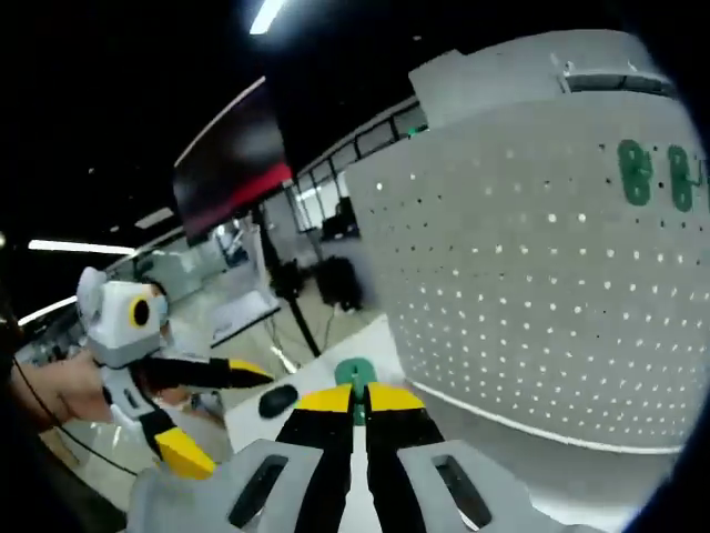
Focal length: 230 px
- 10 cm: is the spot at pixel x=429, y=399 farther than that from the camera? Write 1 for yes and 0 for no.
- 1
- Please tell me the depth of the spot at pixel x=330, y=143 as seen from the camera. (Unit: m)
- 4.377 m
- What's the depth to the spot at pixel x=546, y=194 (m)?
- 0.126 m
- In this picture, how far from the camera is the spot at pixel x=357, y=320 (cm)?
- 262.7 cm
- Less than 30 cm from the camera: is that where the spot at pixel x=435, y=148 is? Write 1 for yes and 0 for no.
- 1
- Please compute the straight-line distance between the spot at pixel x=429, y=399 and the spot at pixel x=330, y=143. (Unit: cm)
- 505.4 cm
